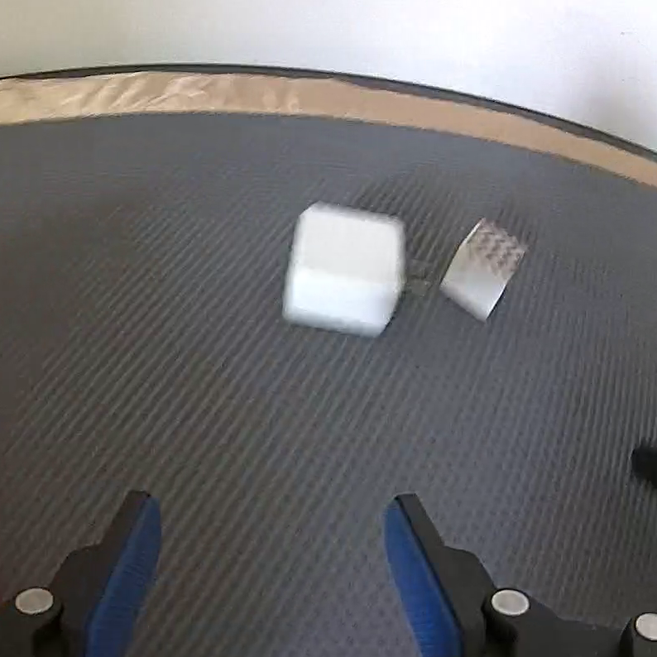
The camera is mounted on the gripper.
From where the picture was taken, the white square box near (347,256) is about 237 mm away.
A gripper closing on the white square box near (347,256) needs an opening of about 54 mm.
